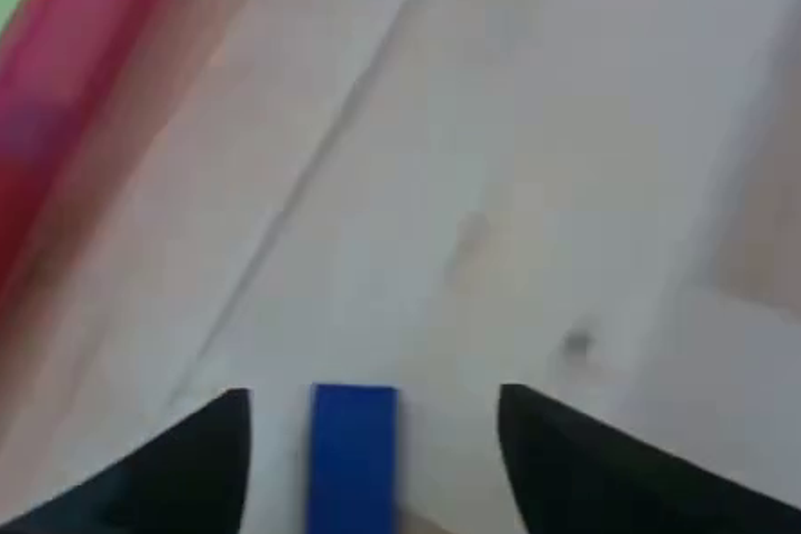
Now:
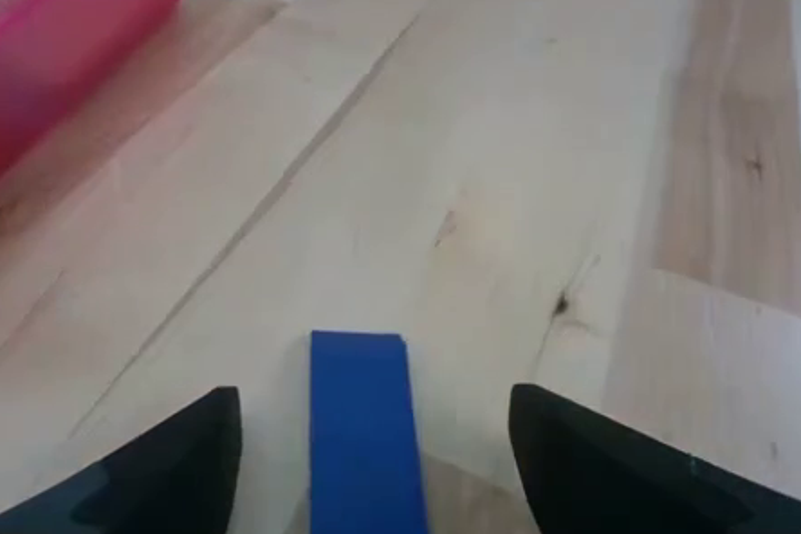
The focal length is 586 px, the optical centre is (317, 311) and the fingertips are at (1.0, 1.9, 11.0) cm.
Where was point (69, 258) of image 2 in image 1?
[104, 305]
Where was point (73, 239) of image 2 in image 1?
[104, 285]
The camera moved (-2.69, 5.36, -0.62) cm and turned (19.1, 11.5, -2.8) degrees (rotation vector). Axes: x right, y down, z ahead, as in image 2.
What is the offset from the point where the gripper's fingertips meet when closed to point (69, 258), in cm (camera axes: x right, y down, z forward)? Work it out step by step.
Match in image 1: (104, 305)
Lens distortion: small
Corrected for the turn = (104, 305) rotated by (-19.1, -11.5, 2.8) degrees = (-64, 502)
Disparity in y = 502 - 258 = 244 px
Pixels from centre = 502 - 311 = 191 px
Depth = (focal length · move down - pixels from centre · move ahead) / disparity = (586 · 5.36 - 191 · (-0.62)) / 244 = (3140.96 - (-118.42)) / 244 = 3259.38 / 244 = 13.4 cm
Right of the camera = (x - centre x) · depth / focal length = (69 - 317) · 13.4 / 586 = -5.7 cm
Down from the camera = (y - centre y) · depth / focal length = (258 - 311) · 13.4 / 586 = -1.2 cm
From the fingertips = (right, down, depth) - fingertips = (-5.7, -1.2, 13.4) - (1.0, 1.9, 11.0) = (-6.7, -3.1, 2.4) cm
Between the fingers? no
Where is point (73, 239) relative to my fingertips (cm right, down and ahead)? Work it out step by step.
Match in image 1: (104, 285)
Lens distortion: small
Corrected for the turn = (104, 285) rotated by (-19.1, -11.5, 2.8) degrees = (-59, 478)
Disparity in y = 478 - 239 = 239 px
Pixels from centre = 478 - 311 = 167 px
Depth = (focal length · move down - pixels from centre · move ahead) / disparity = (586 · 5.36 - 167 · (-0.62)) / 239 = (3140.96 - (-103.54)) / 239 = 3244.5 / 239 = 13.6 cm
Right of the camera = (x - centre x) · depth / focal length = (73 - 317) · 13.6 / 586 = -5.7 cm
Down from the camera = (y - centre y) · depth / focal length = (239 - 311) · 13.6 / 586 = -1.7 cm
From the fingertips = (right, down, depth) - fingertips = (-5.7, -1.7, 13.6) - (1.0, 1.9, 11.0) = (-6.7, -3.6, 2.6) cm
Between the fingers? no
